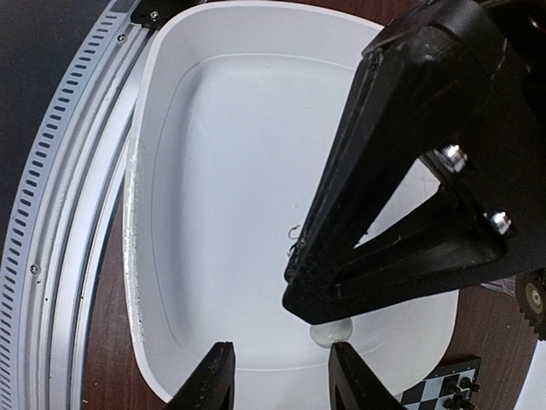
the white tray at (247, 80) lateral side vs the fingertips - left
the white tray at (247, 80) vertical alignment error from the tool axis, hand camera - up: 3.6 inches
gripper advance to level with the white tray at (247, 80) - 10.0 inches
